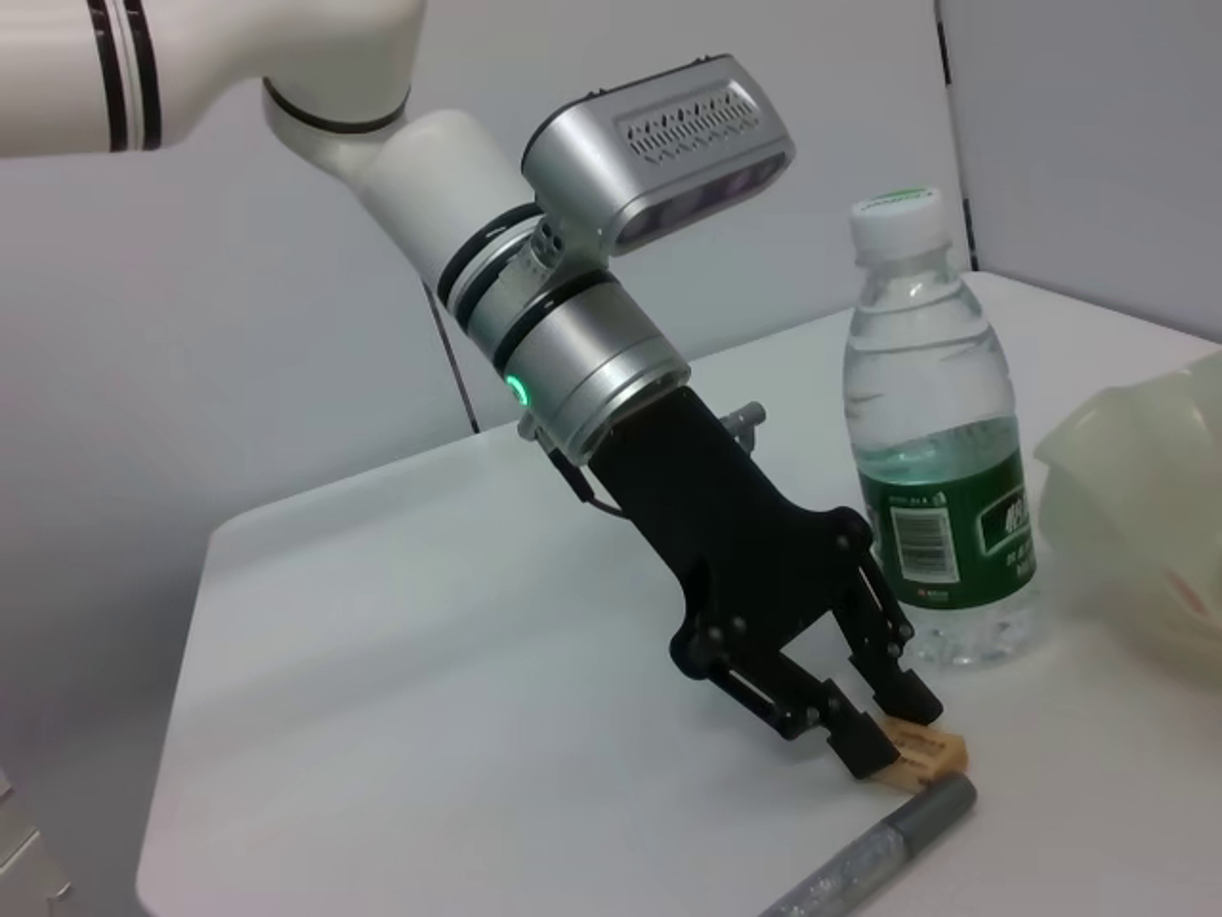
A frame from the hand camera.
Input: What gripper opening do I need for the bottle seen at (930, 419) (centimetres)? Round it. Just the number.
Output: 6
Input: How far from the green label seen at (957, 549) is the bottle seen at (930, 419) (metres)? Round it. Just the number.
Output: 0.05
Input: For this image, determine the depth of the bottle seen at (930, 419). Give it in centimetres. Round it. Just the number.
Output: 41
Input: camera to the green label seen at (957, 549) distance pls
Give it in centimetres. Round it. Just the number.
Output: 42
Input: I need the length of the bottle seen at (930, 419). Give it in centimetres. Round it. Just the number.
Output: 18
